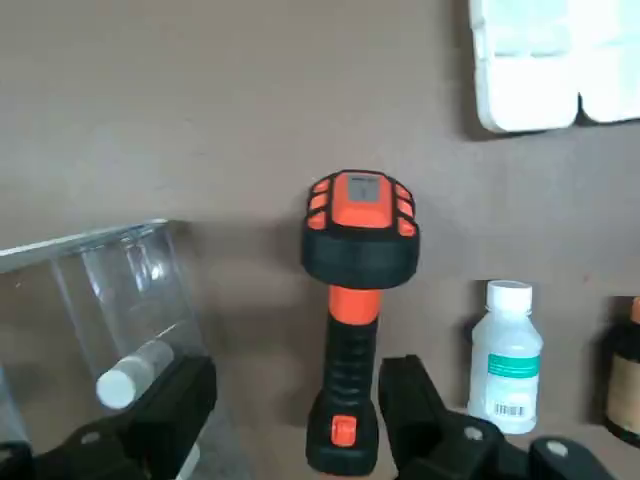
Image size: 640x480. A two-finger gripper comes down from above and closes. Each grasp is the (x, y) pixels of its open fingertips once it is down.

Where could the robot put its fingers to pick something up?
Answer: [[290, 246], [431, 235]]

